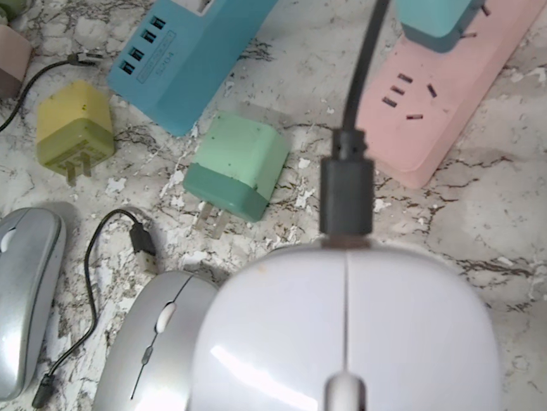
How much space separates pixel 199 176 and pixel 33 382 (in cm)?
16.3

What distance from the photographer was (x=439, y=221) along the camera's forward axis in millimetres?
192

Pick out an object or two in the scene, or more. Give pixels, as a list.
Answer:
- white mouse (342, 357)

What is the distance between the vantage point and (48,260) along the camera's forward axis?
0.279 metres

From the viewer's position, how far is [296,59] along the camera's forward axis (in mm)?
259

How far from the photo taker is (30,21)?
0.394 metres

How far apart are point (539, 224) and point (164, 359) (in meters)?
0.184

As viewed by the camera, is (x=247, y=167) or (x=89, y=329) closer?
(x=247, y=167)

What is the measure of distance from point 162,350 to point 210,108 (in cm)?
13.9

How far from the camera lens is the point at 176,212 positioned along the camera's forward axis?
266 millimetres

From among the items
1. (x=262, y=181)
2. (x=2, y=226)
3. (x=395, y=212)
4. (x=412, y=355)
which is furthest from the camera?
(x=2, y=226)

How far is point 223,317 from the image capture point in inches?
2.83

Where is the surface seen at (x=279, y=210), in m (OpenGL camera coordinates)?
(0.005, -0.003, -0.235)

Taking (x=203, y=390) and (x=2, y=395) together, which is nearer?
(x=203, y=390)

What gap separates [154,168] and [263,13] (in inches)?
4.45

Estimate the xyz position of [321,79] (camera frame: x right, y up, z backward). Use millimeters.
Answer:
(30, 67, -246)

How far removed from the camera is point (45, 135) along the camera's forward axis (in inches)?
11.61

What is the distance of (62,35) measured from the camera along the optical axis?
369mm
